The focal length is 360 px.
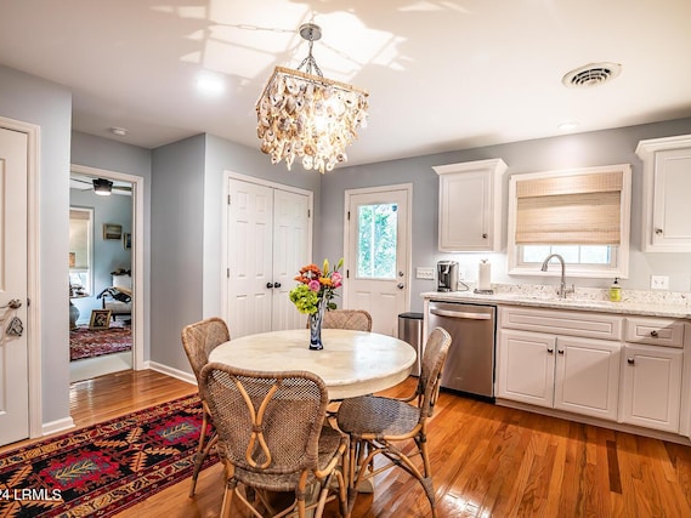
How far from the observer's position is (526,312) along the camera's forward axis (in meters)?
3.00

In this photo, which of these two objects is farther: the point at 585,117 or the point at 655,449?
the point at 585,117

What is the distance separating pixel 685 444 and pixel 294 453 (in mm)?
2864

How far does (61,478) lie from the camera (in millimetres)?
2044

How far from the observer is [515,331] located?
304 cm

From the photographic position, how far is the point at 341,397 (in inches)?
57.7

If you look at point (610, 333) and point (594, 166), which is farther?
point (594, 166)

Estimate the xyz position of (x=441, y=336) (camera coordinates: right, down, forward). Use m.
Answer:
(0.48, 0.39, 1.81)

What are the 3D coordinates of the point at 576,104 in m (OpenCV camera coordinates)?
(1.74, -1.16, 2.70)

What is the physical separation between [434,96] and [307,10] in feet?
4.00

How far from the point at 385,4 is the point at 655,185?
2509 millimetres

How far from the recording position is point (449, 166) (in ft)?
11.9

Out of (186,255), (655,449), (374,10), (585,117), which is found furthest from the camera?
(186,255)

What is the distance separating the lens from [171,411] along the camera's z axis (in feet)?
9.61

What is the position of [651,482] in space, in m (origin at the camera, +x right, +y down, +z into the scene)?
(1.75, 1.28, 2.04)

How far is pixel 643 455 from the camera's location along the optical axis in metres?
2.34

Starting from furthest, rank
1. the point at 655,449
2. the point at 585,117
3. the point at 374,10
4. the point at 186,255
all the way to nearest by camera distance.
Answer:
the point at 186,255, the point at 585,117, the point at 655,449, the point at 374,10

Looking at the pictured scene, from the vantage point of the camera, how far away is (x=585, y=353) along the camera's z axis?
8.96 ft

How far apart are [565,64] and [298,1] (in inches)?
64.0

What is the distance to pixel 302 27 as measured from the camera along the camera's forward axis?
6.17 ft

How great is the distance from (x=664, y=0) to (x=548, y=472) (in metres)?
2.51

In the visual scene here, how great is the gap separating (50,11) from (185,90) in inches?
34.2

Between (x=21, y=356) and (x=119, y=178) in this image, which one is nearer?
(x=21, y=356)
